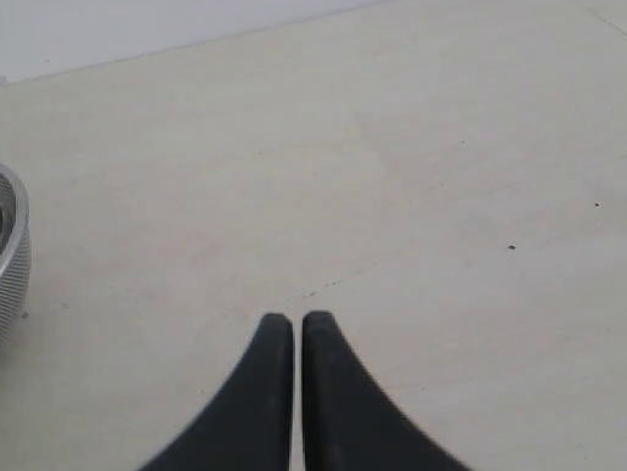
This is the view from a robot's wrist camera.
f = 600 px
Report the depth value at the spot at (123,205). In m, please.
=> 0.442 meters.
Say which is more distant from the camera: the spot at (258,418) or the spot at (165,338).
=> The spot at (165,338).
In this picture, how far from the camera is the spot at (503,458)? In m, please.
=> 0.266 meters.
the depth at the spot at (306,291)? In m, please.
=> 0.352 meters.
the spot at (418,415) further from lens than the spot at (568,12)
(yes/no)
=> No.
Say how far the spot at (568,12) is from the spot at (418,415). In m, please.
=> 0.467 meters.
